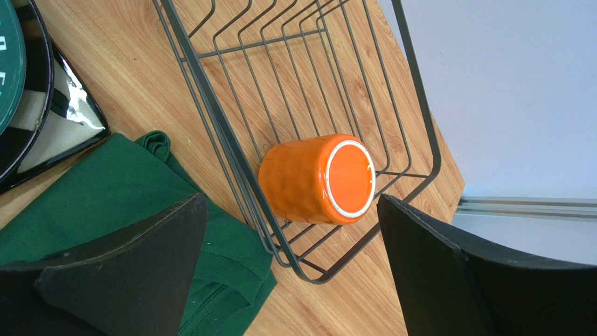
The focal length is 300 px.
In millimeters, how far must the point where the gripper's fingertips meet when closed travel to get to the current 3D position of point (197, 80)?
111

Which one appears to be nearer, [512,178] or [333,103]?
[333,103]

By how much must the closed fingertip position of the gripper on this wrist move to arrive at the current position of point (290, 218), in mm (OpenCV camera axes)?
(-3, 35, 154)

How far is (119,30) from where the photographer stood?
0.845ft

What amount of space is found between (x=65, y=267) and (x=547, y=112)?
62.7cm

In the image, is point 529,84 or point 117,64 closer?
point 117,64

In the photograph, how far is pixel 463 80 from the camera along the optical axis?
517mm

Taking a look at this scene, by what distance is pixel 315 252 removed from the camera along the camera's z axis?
15.23 inches

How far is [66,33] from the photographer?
23.4 centimetres

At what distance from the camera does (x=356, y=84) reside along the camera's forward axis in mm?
455

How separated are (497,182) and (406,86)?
30.0 cm

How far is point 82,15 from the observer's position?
241mm

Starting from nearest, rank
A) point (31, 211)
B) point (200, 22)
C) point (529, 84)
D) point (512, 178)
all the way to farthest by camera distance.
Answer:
point (31, 211), point (200, 22), point (529, 84), point (512, 178)

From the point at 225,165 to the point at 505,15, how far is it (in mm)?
439

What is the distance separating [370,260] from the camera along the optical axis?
455 millimetres

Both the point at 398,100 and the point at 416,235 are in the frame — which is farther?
the point at 398,100

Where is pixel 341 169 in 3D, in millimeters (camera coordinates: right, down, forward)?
(40, 2, 263)

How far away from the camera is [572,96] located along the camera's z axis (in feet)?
1.46

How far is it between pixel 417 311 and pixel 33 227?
0.24 meters

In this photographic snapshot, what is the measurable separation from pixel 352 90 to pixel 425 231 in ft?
1.24

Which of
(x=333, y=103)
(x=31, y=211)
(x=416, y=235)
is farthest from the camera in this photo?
(x=333, y=103)

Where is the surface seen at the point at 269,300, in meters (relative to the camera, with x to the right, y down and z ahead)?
(-0.028, 0.151, 0.339)

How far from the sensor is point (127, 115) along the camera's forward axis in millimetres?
258

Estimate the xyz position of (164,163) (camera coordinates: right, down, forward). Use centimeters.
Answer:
(-11.3, -0.3, 26.1)

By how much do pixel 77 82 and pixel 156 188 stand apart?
0.10 m

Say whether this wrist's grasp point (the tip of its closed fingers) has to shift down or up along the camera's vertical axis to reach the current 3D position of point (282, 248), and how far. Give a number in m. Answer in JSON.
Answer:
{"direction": "down", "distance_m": 0.043}

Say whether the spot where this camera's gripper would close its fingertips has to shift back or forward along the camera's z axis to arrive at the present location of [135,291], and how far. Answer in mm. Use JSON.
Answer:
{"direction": "back", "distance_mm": 65}
